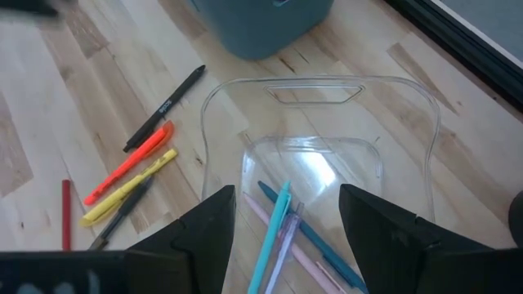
horizontal and vertical end effector correction for the yellow pen at (x=109, y=204): 18.4 cm left, 10.9 cm down.
the black pen at (x=142, y=134) left-right relation to gripper: Left.
TCP to the orange pen at (x=160, y=137) along tool axis: 20.5 cm.
in-hand camera vertical offset from the tool axis to the teal pen at (x=282, y=203): 8.3 cm down.
the orange pen at (x=160, y=137) left or right of hand: Left.
